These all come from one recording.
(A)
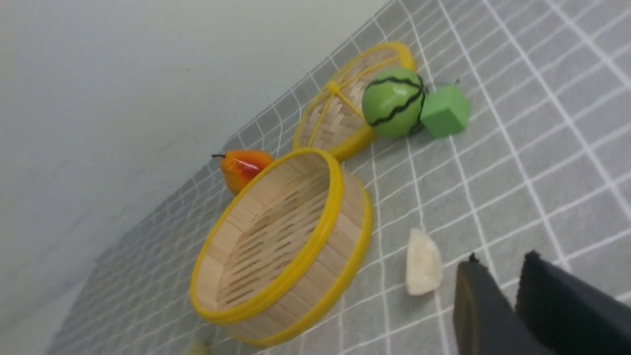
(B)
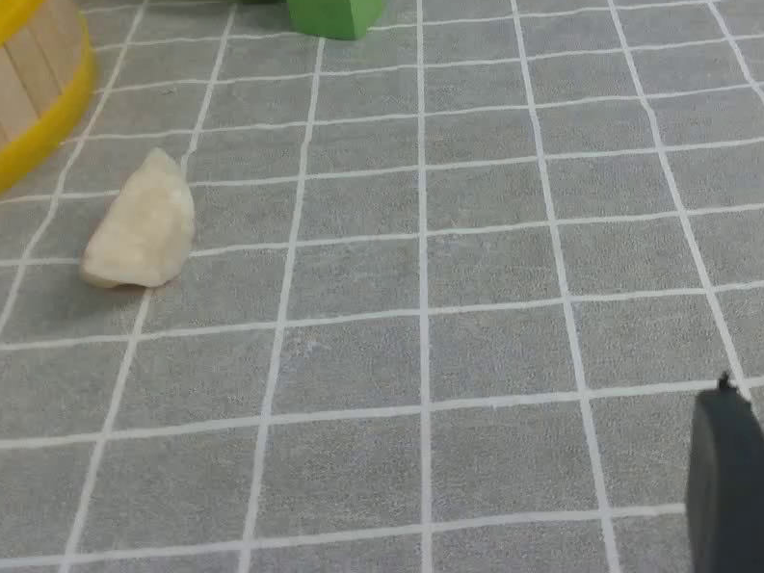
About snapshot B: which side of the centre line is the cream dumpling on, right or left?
left

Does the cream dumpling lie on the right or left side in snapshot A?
right

